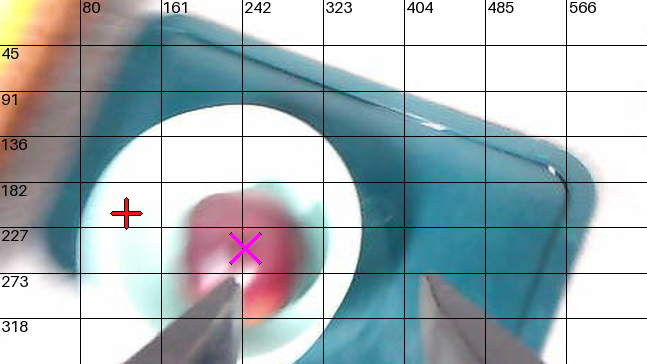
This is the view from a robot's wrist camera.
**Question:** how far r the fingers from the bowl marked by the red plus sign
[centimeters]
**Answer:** 19.7 cm

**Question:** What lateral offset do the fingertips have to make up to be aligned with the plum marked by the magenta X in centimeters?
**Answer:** left 3.6 cm

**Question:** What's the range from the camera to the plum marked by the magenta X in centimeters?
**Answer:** 27.2 cm

